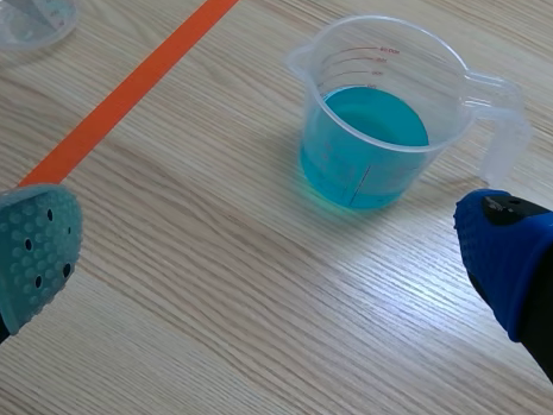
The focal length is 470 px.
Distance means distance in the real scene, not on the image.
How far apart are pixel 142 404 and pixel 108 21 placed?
27.2 cm

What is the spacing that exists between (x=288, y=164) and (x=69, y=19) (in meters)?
0.186

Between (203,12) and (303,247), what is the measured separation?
207 mm

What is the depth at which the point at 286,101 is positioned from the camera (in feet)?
1.096

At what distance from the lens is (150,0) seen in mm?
368

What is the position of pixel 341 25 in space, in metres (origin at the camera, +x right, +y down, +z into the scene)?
(0.036, -0.099, 0.249)

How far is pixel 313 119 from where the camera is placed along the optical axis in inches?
9.84

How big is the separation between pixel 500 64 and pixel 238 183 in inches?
9.24

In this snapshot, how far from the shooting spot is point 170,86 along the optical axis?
1.097ft

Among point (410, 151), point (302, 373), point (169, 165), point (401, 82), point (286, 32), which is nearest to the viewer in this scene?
point (410, 151)

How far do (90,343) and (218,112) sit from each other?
0.166 m

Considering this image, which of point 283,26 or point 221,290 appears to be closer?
point 221,290

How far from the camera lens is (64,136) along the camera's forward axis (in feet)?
1.030

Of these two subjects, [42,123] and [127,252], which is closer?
[127,252]

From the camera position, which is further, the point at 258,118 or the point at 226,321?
the point at 258,118

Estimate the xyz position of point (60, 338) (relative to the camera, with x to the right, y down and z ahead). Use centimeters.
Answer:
(-11.7, 7.1, 26.3)

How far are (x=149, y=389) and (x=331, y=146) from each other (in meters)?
0.161

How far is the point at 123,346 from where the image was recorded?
26.2cm

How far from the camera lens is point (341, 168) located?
257 mm

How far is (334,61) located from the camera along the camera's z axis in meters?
0.266

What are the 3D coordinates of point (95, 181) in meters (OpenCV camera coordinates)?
(-0.114, -0.017, 0.302)

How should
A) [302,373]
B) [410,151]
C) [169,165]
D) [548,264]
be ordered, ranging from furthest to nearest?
1. [169,165]
2. [302,373]
3. [410,151]
4. [548,264]

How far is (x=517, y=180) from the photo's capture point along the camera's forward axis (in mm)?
316
